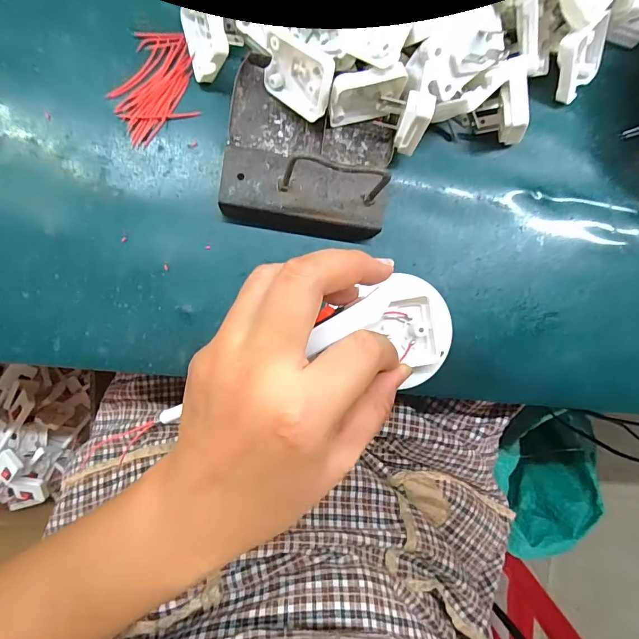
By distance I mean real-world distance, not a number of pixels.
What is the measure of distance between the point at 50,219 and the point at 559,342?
379 mm

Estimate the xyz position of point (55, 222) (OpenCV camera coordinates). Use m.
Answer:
(-0.174, -0.064, 0.265)

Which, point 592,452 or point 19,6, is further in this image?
point 592,452

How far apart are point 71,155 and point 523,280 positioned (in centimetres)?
33.5

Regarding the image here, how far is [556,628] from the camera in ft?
2.411

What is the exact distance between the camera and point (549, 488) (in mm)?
671

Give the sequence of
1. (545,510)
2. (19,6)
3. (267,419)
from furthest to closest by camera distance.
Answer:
1. (545,510)
2. (19,6)
3. (267,419)

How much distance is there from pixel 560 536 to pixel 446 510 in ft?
1.278

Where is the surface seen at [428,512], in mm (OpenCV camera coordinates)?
(97, 171, 357)

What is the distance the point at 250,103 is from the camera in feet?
0.894

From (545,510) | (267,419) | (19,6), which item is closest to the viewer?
(267,419)

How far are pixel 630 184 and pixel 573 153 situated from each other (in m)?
0.055

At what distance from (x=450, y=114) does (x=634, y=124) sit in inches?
6.45

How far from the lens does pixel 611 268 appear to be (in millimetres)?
318

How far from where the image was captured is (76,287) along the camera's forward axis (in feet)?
0.879

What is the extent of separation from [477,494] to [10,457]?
0.630 m

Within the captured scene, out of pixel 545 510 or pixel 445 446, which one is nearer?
pixel 445 446

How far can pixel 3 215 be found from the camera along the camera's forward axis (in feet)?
0.856

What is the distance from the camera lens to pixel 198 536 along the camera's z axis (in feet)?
0.554

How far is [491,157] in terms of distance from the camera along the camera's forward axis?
306 mm

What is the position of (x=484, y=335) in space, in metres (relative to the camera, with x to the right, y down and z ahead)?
(0.125, 0.012, 0.305)

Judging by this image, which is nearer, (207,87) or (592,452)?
(207,87)

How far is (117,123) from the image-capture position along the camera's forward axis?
0.267 m
